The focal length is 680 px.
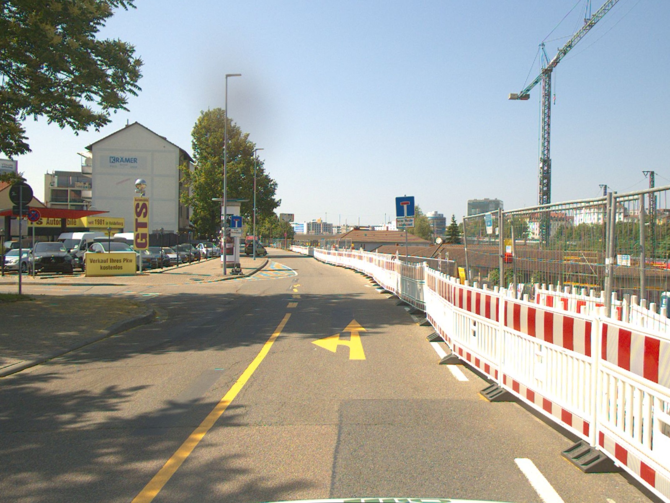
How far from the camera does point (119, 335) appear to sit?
13.1 metres

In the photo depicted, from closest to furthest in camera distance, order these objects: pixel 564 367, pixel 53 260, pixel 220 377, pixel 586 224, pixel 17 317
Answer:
pixel 564 367
pixel 586 224
pixel 220 377
pixel 17 317
pixel 53 260

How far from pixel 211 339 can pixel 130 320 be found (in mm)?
2885

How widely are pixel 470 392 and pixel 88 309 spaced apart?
11.2 meters

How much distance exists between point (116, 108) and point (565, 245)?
1671 centimetres

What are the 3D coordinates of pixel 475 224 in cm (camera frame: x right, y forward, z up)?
(241, 1152, 43)

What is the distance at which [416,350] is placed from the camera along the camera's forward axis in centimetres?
1023

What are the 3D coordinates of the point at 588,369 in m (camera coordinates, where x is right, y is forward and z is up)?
(1.97, 5.17, -0.87)

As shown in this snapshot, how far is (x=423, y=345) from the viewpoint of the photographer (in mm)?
10738

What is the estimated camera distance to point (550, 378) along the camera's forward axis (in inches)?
231

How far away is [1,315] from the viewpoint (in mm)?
14254

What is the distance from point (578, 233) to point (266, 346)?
18.6 ft

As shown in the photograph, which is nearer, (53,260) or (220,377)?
(220,377)

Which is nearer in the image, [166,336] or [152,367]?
[152,367]

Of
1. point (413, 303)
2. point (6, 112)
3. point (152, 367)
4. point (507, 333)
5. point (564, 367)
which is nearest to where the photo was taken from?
point (564, 367)

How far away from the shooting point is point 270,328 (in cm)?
1315

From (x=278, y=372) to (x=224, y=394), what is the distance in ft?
4.17

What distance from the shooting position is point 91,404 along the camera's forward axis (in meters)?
7.20

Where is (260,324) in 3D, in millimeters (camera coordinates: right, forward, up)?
(-1527, 13931, -1418)

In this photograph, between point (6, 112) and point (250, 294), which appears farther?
point (250, 294)

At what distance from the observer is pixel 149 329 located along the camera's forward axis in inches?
537

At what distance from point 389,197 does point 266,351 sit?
455 inches

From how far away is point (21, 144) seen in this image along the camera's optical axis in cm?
1759
